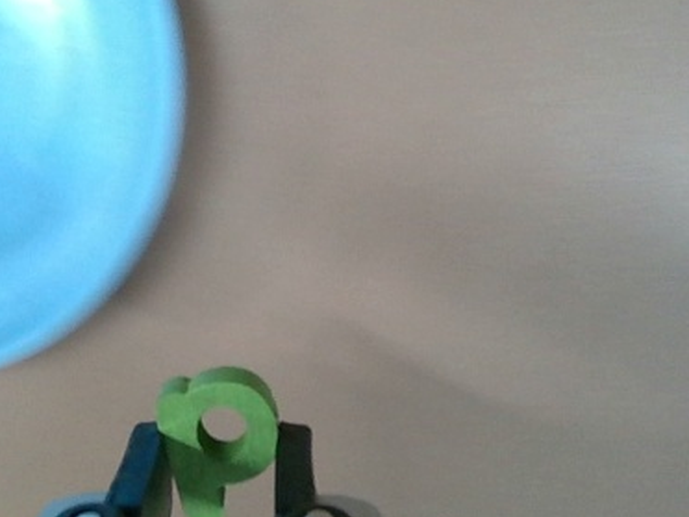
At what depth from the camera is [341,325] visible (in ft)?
0.818

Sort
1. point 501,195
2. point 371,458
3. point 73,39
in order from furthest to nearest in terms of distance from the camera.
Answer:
point 371,458, point 501,195, point 73,39

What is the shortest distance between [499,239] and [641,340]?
5.9 centimetres

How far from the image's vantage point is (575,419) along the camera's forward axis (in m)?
0.260

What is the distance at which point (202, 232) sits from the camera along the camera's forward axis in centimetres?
23.9

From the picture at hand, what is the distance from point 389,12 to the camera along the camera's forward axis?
22.2 centimetres

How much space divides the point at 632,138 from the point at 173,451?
170mm

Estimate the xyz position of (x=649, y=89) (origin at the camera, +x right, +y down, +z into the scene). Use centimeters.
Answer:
(9.3, -5.2, 22.9)

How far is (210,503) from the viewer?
0.156m

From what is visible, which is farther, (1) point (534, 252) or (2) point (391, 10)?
(1) point (534, 252)

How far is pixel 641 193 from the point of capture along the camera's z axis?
0.238 metres

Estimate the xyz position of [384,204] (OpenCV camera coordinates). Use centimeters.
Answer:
(1.3, -1.8, 23.8)

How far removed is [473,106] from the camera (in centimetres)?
23.0

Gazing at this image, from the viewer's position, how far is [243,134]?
0.231 meters

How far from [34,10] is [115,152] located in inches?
2.05

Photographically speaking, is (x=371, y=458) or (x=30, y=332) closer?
(x=30, y=332)

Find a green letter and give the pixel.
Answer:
(215, 436)

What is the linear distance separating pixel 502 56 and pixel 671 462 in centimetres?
15.2
